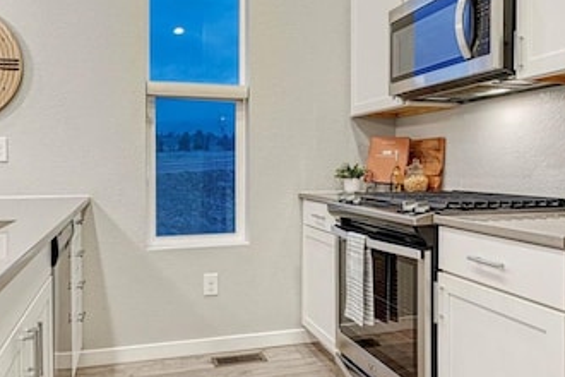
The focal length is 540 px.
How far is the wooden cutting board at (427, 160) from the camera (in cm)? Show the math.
Edge pixels: (428, 137), (429, 191)
Real size: about 29.4 cm
Apparent size = sqrt((429 - 428)^2 + (191 - 137)^2) = 54 px
Depth = focal length * real size / apparent size = 540 * 29.4 / 54 = 294.0 cm
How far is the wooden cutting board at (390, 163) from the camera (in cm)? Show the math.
Edge pixels: (387, 136), (387, 184)
Real size: about 28.3 cm
Apparent size = 184 - 136 = 48 px
Depth = focal length * real size / apparent size = 540 * 28.3 / 48 = 318.4 cm
